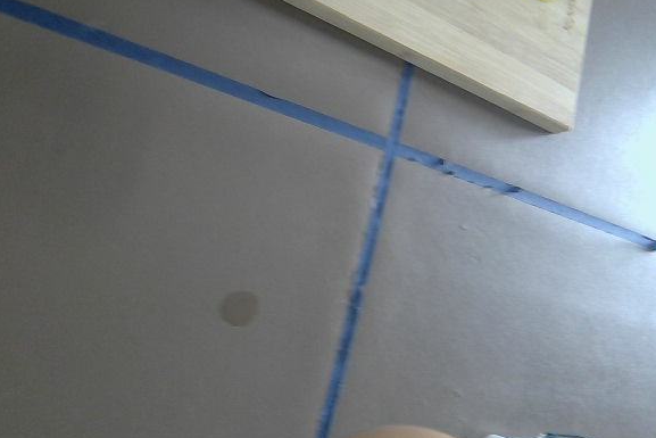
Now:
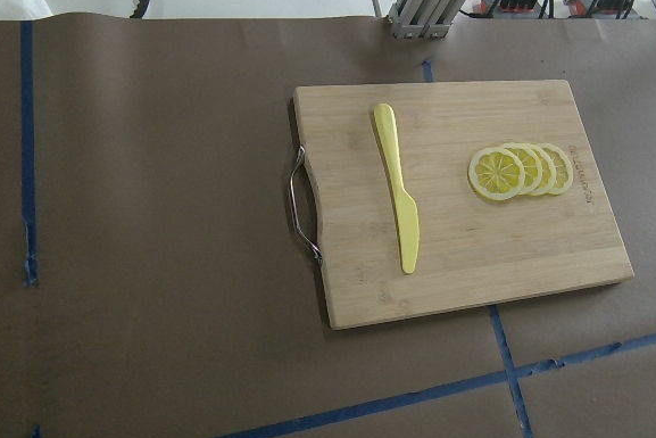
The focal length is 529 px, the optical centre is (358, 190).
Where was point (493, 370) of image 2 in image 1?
[374, 130]
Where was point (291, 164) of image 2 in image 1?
out of view
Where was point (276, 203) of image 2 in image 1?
out of view
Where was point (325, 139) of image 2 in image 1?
out of view
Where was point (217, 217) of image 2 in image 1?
out of view
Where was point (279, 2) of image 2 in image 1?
out of view
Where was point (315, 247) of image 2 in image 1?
out of view
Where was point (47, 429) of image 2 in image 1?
out of view
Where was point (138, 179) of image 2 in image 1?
out of view
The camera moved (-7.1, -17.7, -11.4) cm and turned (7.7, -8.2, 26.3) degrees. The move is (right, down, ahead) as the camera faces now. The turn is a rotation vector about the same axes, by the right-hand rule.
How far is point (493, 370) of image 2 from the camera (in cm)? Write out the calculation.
In image 1: (374, 130)
Lens distortion: small
Corrected for the turn = (374, 130) rotated by (-7.7, 8.2, -26.3) degrees = (435, 181)
Shift in y = 181 - 370 = -189 px
Pixels from centre = 181 - 190 = -9 px
Depth = (focal length · move down - pixels from centre · move ahead) / shift = (529 · (-17.7) - (-9) · (-11.4)) / (-189) = (-9363.3 - 102.6) / (-189) = -9465.9 / (-189) = 50.1 cm
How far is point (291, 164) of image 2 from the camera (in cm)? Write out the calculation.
In image 1: out of view, so can't triangulate
Depth by eye ≈ 51.8 cm
